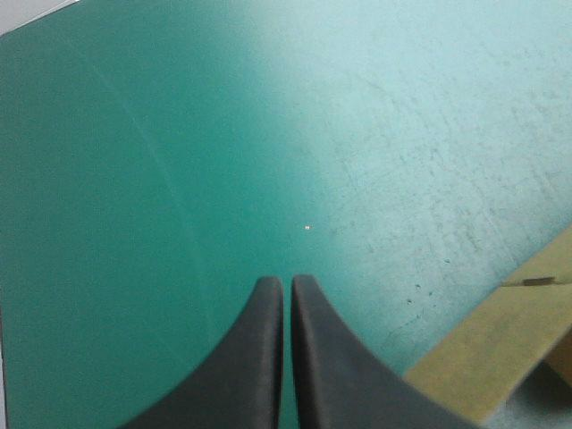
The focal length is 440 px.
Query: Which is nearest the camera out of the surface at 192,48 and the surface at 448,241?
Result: surface at 448,241
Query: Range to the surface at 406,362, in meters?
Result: 0.334
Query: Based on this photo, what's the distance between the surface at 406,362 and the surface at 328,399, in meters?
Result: 0.299
